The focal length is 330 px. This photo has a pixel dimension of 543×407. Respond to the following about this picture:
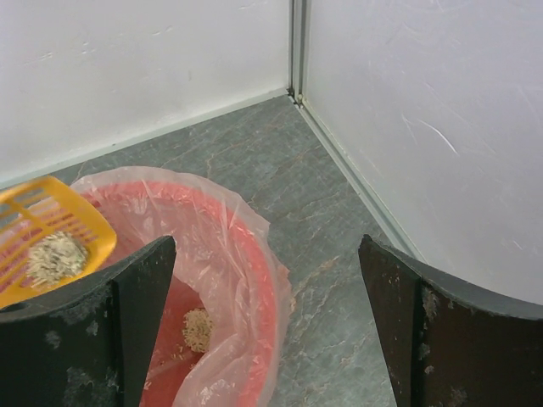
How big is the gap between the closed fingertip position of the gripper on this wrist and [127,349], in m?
0.069

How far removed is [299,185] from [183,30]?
0.322 m

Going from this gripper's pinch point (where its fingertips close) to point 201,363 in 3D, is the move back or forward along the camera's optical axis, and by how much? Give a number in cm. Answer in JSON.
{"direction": "forward", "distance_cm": 9.3}

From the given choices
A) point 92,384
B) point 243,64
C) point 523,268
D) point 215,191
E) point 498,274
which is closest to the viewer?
point 92,384

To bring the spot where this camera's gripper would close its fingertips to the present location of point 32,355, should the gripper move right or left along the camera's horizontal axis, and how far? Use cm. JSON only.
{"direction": "left", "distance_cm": 4.2}

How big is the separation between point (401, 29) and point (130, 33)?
403mm

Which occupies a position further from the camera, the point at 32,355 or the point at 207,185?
the point at 207,185

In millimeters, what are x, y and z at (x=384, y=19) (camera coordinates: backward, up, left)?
(-416, 234, -145)

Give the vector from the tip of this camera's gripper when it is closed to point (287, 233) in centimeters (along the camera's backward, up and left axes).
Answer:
(-37.4, -2.8, -2.9)

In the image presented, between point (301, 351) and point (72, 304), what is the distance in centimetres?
40.2

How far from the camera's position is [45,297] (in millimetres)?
85

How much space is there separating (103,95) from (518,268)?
26.04 inches

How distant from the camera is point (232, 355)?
0.240m

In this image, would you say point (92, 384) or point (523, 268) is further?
point (523, 268)

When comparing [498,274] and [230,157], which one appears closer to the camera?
[498,274]

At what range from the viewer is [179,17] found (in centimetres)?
52.9

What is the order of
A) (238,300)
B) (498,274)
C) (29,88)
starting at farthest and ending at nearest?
(29,88)
(498,274)
(238,300)

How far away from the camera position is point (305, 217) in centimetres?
53.7

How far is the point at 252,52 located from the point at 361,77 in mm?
233

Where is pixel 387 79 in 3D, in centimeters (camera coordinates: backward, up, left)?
(-45.6, 17.3, -16.2)

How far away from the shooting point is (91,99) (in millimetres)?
574

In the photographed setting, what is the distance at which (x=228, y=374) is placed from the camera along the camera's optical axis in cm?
22.9

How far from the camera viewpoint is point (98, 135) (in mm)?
632

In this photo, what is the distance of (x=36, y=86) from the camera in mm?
520

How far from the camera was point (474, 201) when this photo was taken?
390 mm

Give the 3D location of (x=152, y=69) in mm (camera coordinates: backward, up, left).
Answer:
(-577, 236, 206)

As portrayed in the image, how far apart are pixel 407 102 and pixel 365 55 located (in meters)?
0.104
